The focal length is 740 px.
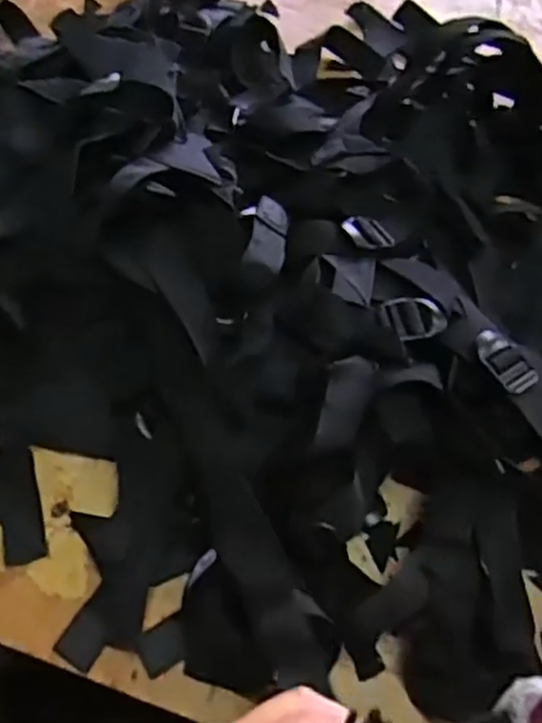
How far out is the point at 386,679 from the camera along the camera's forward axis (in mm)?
451

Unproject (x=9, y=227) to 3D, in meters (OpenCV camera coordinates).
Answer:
(-0.175, -0.089, 0.483)

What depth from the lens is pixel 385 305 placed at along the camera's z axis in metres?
0.468

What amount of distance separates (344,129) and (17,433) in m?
0.333

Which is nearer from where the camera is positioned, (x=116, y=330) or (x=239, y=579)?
(x=239, y=579)

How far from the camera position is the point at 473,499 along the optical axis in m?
0.445

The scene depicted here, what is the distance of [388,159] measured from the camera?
53.3 cm

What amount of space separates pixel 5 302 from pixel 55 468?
4.55 inches

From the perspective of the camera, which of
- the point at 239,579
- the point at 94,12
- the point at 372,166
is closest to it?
the point at 239,579

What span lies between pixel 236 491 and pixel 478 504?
14.4cm

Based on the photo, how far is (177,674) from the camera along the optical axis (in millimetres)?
438

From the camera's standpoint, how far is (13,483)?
1.565 feet

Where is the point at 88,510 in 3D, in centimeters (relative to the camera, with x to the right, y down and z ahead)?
(-11.7, 9.5, 47.6)

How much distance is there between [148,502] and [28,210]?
0.688ft

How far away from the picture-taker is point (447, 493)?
0.447 meters

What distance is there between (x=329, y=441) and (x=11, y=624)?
218mm

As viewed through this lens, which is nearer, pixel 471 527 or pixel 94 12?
pixel 471 527

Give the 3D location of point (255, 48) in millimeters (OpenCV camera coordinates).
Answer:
(-14, -280, 644)

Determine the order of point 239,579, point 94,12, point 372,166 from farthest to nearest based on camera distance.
1. point 94,12
2. point 372,166
3. point 239,579

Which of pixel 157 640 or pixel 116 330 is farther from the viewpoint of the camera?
pixel 116 330

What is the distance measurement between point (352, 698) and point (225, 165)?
1.189 ft

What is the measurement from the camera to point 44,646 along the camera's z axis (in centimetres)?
43.8

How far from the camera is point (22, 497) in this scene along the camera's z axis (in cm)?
47.3
